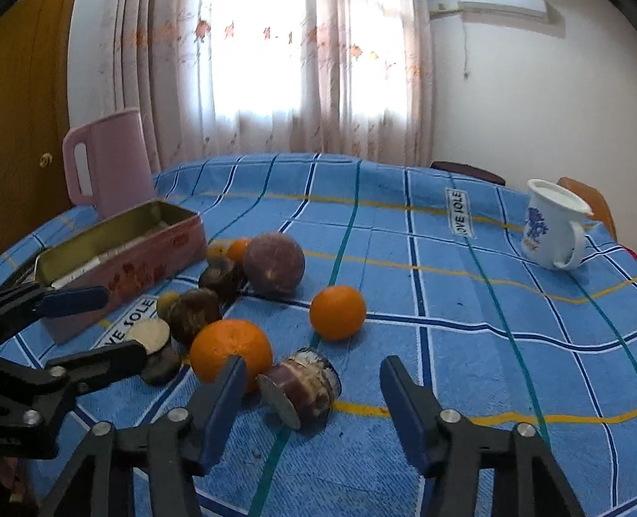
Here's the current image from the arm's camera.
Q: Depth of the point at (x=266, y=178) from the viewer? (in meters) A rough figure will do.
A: 0.46 m
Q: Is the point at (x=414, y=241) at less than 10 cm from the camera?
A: Nope
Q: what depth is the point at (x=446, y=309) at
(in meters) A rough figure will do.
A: 0.20 m
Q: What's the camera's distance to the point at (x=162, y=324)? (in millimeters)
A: 151 mm
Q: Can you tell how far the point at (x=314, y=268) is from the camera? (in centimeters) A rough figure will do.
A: 26 cm
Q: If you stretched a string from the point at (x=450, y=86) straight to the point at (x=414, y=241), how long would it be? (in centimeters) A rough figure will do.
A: 247 cm
